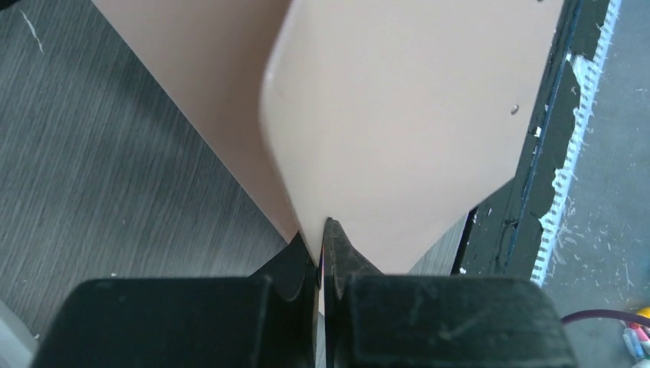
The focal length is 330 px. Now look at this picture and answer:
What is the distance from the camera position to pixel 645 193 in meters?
0.442

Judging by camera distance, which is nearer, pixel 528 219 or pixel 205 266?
pixel 205 266

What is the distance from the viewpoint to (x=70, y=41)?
0.683 feet

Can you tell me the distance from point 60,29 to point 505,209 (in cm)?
40.9

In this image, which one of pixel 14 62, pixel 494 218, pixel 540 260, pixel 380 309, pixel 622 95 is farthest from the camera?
pixel 622 95

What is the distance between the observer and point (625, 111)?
418 mm

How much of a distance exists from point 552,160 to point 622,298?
0.236 metres

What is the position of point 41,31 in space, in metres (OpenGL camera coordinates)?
(-0.175, 0.095, -0.203)

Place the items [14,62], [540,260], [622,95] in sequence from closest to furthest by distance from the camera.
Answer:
[14,62], [540,260], [622,95]

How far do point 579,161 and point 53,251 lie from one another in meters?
0.517

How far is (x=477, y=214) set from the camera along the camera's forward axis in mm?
342

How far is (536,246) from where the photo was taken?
1.221 ft

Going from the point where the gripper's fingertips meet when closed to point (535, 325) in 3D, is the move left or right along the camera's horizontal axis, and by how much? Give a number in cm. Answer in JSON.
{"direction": "right", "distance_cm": 2.3}

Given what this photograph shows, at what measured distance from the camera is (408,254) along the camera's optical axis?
11.84 inches

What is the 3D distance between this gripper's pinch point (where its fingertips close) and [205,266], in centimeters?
13.6

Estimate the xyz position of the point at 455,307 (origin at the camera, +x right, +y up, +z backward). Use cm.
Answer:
(1.3, -1.2, -3.2)

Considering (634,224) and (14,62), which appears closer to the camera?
(14,62)

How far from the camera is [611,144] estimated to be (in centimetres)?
41.2

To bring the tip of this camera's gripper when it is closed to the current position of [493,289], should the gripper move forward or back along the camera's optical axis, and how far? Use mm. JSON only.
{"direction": "back", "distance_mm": 116}

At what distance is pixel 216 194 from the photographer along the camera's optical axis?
24.6cm

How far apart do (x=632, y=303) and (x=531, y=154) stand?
283 mm

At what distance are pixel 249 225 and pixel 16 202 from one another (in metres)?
0.144

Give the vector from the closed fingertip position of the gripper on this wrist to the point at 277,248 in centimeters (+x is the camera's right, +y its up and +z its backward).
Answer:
(-3.4, -3.2, -11.6)

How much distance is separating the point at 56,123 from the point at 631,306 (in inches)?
26.16

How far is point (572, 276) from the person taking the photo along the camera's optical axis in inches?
15.71

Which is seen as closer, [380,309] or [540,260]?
[380,309]

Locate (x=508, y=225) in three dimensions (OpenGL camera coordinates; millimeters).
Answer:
(199, -44, -356)
